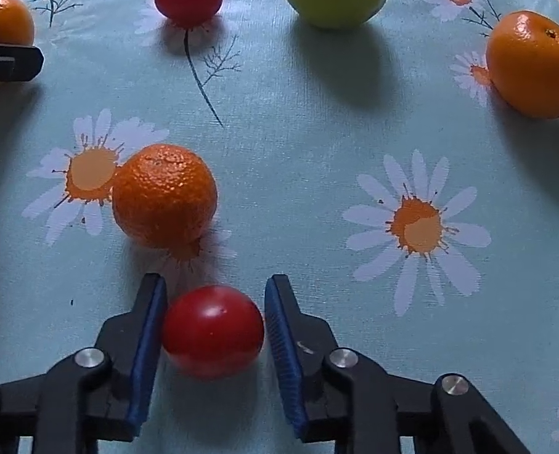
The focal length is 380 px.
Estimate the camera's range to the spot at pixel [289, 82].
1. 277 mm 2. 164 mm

2

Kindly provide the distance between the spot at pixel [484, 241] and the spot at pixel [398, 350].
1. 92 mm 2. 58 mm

2

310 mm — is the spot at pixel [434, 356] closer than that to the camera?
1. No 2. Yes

2

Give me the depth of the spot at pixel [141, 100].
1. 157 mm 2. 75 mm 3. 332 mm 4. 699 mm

1

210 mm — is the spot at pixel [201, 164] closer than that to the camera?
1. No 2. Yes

2

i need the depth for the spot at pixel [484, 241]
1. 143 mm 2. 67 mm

1

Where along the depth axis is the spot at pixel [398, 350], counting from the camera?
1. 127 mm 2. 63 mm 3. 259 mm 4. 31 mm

1

